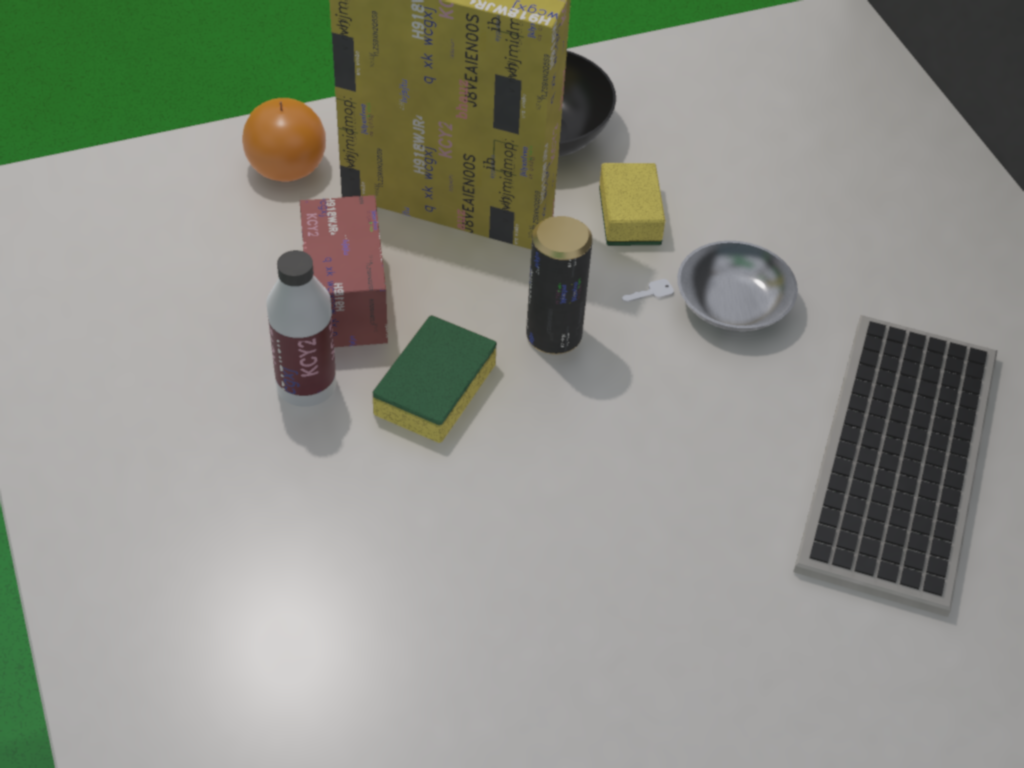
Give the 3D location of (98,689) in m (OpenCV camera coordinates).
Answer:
(-0.322, 0.238, 1.248)

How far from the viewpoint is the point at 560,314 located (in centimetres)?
144.1

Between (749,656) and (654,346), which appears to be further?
(654,346)

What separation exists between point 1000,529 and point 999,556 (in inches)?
1.13

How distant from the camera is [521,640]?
4.235ft

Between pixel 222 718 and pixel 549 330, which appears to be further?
pixel 549 330

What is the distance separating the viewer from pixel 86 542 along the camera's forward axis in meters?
1.34

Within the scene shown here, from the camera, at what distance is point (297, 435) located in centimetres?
141.6

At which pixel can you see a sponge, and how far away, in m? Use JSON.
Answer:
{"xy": [631, 204], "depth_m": 1.572}

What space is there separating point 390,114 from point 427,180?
0.263ft

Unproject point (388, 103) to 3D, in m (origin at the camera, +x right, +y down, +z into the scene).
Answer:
(-0.115, -0.262, 1.495)

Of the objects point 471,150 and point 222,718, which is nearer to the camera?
point 222,718

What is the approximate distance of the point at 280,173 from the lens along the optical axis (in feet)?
5.21

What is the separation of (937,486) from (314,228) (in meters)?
0.60

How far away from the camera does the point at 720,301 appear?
153.5cm

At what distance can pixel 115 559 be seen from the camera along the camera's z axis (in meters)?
1.33

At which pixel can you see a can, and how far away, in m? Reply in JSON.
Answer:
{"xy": [558, 284], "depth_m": 1.412}

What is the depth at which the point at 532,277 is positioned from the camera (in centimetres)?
142.8

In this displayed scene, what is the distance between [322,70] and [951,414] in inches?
80.38
